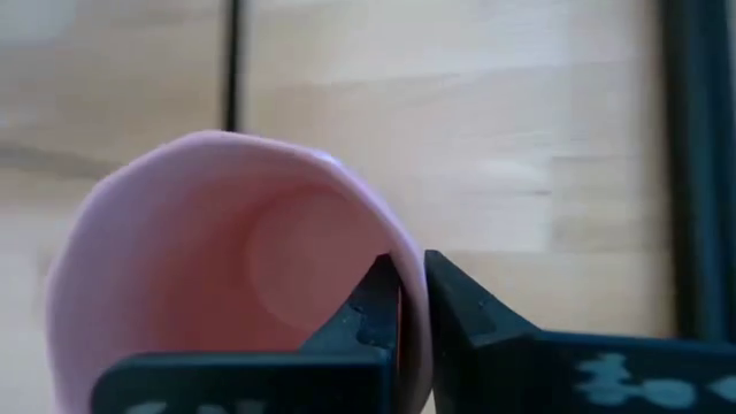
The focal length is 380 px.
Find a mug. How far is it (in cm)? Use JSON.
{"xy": [234, 231], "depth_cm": 14.2}
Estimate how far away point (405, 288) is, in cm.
8.8
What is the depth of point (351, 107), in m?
0.208
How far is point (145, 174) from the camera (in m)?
0.105
